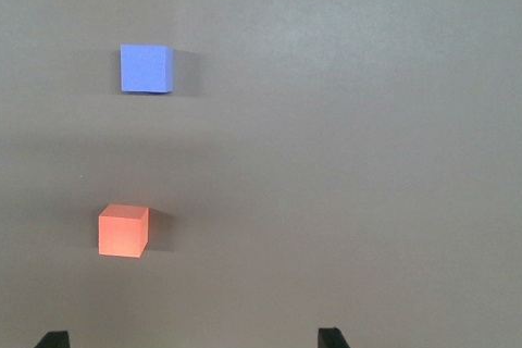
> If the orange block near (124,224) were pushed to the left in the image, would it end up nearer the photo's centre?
No
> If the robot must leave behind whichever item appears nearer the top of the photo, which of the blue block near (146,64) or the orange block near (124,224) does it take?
The orange block
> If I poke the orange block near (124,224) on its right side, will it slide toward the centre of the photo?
No
